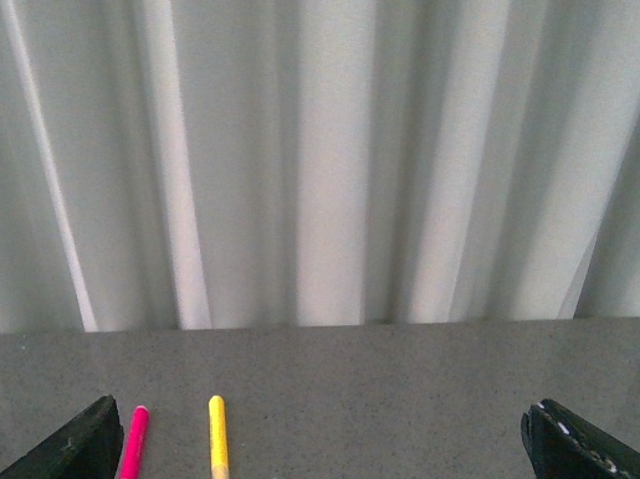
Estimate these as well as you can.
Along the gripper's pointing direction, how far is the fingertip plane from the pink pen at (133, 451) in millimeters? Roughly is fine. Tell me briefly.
252 millimetres.
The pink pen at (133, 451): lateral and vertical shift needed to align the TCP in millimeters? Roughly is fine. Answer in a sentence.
It needs 140 millimetres left and 280 millimetres down.
